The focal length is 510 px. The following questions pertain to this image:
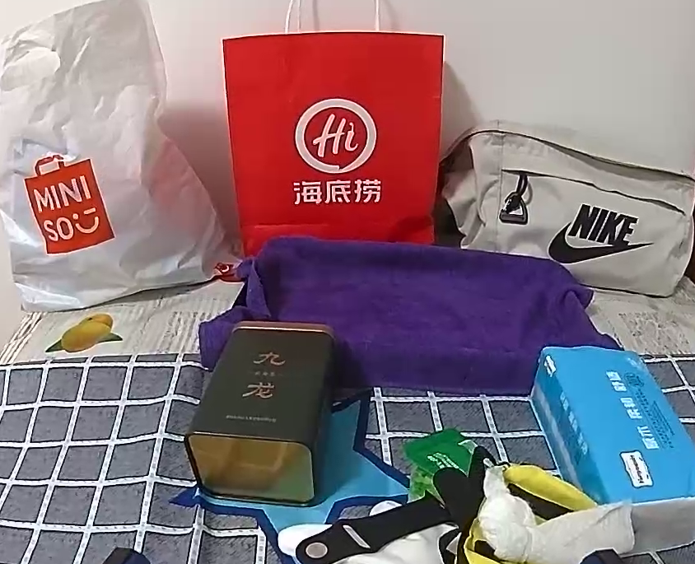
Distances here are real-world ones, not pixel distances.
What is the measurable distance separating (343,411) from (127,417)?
17.3 centimetres

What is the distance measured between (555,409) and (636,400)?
0.199ft

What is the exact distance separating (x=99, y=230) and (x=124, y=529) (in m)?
0.305

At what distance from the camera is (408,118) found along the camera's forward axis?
52.9 centimetres

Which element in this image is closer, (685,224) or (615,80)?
(685,224)

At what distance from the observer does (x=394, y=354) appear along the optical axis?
1.281ft

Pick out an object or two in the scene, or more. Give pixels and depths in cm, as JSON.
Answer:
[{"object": "blue tissue pack", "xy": [613, 431], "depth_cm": 28.1}, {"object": "crumpled tissue", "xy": [548, 529], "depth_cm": 20.7}, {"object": "dark tin", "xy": [263, 413], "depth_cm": 28.9}, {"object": "checked cloth", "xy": [44, 446], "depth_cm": 33.7}]

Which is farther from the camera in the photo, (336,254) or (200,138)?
(200,138)

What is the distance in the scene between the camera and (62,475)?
31.3cm

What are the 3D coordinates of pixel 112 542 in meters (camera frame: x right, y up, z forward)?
(-0.154, -0.156, 0.265)

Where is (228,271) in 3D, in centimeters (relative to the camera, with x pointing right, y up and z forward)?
(-13.8, 1.6, 58.1)

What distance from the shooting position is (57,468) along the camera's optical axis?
0.319 metres

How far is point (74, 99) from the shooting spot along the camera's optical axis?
1.339 feet

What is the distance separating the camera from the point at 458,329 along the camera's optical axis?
47.0cm

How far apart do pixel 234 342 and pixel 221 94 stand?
0.402 m

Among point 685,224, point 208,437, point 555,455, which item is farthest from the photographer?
point 685,224

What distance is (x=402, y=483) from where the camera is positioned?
31.4 cm

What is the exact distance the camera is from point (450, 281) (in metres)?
0.553
